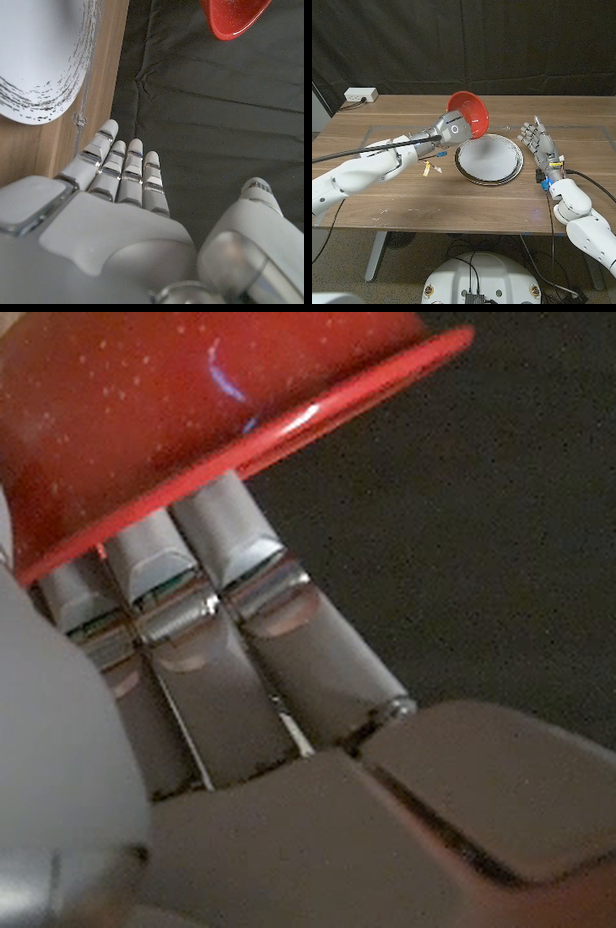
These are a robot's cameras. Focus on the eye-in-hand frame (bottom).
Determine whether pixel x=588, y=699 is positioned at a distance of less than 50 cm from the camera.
No

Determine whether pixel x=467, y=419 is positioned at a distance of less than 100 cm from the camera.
Yes

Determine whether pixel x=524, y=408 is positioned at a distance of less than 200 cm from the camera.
Yes

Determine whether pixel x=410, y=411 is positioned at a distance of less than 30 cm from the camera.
No

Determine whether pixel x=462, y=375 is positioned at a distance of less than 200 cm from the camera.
Yes

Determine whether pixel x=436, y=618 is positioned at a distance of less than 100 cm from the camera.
Yes

